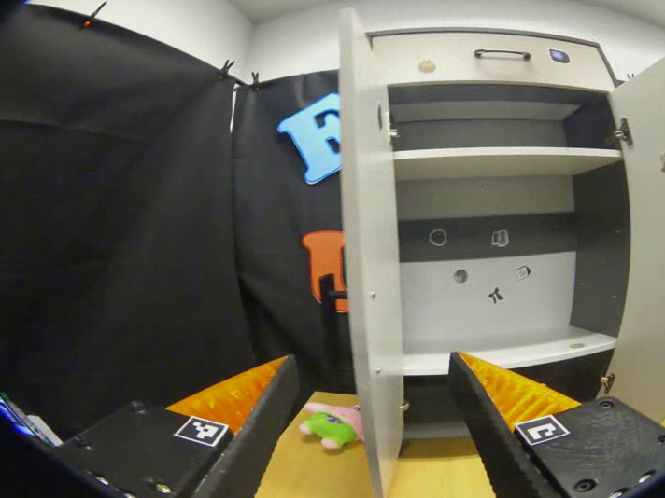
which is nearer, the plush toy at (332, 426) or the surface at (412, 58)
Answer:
The surface at (412, 58).
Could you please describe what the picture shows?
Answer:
The picture shows a gripper with orange fingertips in front of an open cabinet with shelves, beside black curtains bearing a blue letter and an orange shape, with a pink and green toy lying below.
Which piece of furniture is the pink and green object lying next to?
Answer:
The pink and green object is lying next to the open cabinet.
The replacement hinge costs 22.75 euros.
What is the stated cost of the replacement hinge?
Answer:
The replacement hinge costs 22.75 euros.
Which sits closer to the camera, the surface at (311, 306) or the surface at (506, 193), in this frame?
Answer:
The surface at (506, 193).
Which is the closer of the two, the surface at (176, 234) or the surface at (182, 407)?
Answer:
The surface at (182, 407).
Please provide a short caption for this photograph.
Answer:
Robot gripper facing an open cabinet
